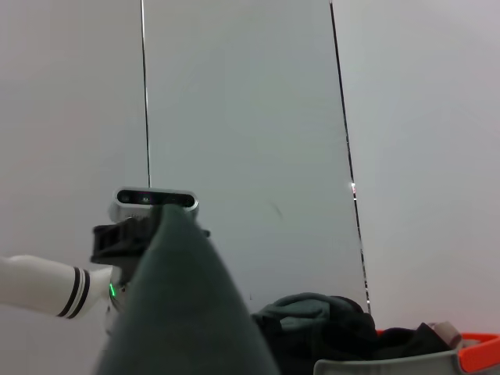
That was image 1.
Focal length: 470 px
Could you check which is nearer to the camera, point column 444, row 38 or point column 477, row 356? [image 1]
point column 477, row 356
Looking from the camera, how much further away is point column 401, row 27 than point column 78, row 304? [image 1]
316 millimetres
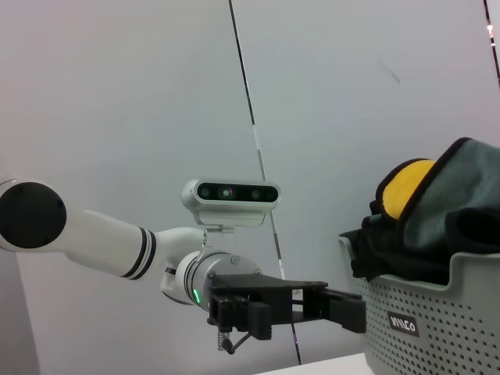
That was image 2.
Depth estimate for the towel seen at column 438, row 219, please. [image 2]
470 millimetres
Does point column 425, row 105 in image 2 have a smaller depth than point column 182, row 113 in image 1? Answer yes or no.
yes
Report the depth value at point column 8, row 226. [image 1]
736 millimetres
